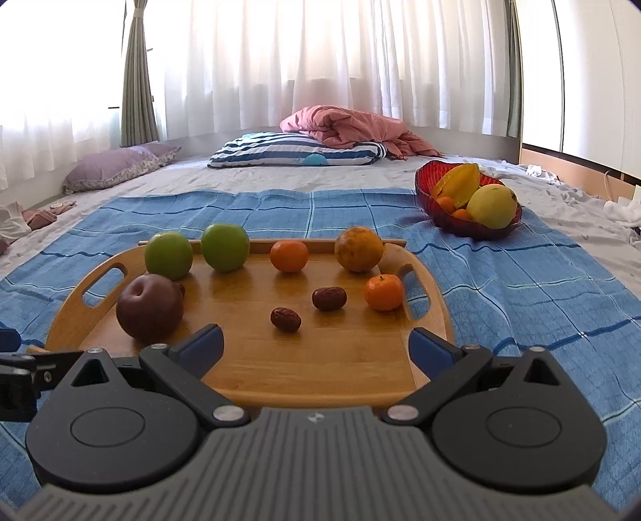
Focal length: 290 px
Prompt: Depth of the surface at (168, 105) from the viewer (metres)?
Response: 1.496 metres.

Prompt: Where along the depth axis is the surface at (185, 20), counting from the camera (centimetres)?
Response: Depth: 124.1 centimetres.

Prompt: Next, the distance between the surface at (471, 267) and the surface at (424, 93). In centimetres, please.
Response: Estimated: 150.3 centimetres.

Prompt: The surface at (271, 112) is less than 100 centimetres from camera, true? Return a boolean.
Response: false

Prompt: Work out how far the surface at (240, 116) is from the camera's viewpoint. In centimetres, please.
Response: Roughly 154.5 centimetres.

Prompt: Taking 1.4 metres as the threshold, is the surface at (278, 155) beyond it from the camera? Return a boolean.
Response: false

